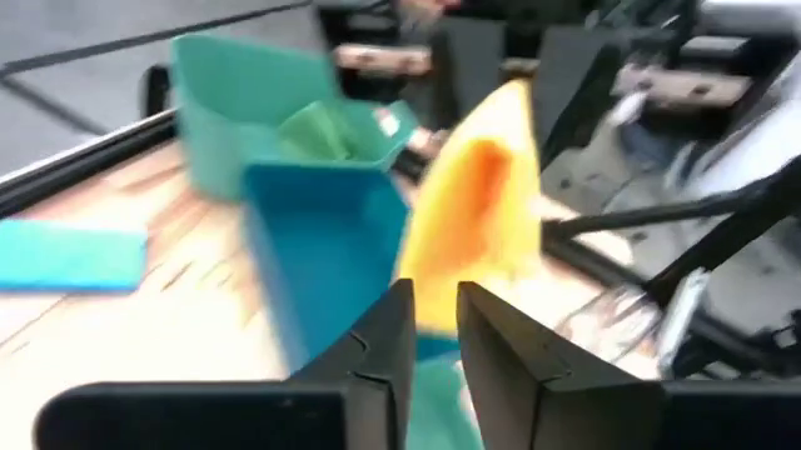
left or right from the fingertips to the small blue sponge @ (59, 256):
left
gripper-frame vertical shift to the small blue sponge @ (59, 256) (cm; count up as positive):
-8.0
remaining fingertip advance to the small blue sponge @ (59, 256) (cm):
20.6
